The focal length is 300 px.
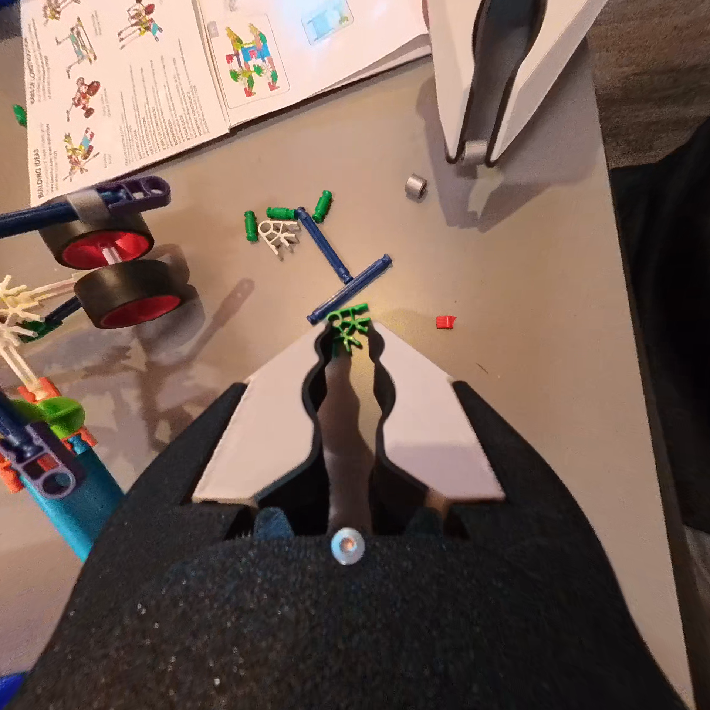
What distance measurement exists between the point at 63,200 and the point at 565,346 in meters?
0.209

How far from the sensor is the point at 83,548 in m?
0.096

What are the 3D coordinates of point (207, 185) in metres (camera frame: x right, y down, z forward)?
(-0.095, -0.109, 0.191)

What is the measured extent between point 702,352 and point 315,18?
12.50 inches

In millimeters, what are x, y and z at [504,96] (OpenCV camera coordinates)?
(56, -97, 111)

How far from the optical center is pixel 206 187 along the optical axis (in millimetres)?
191

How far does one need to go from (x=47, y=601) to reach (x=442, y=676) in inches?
8.97

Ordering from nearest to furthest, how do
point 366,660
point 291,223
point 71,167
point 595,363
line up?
point 366,660 → point 595,363 → point 291,223 → point 71,167

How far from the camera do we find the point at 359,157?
17.8 centimetres

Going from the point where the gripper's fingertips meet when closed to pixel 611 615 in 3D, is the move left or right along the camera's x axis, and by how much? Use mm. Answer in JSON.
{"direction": "right", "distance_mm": 40}

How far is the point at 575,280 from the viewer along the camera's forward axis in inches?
5.81

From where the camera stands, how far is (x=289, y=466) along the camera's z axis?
0.224 ft

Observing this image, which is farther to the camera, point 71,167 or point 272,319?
point 71,167

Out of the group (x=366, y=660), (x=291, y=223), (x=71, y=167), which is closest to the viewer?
(x=366, y=660)

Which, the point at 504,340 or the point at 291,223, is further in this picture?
the point at 291,223

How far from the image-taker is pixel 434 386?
9.2 centimetres

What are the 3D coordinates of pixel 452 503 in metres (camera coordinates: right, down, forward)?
(0.020, 0.031, 0.062)

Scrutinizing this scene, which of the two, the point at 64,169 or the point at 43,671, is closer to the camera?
the point at 43,671

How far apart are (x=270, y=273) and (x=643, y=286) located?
260 millimetres

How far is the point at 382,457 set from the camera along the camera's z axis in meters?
0.072

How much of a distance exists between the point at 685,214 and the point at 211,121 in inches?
12.40

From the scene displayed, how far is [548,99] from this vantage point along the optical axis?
0.546ft

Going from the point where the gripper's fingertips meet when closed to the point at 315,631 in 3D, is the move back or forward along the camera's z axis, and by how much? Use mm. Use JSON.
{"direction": "back", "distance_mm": 110}

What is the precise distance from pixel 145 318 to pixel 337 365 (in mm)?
116

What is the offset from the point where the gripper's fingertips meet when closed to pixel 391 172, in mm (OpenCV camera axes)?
(21, -90, 21)

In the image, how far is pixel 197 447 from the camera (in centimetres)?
7.3

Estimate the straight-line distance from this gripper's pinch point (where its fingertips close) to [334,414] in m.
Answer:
0.047
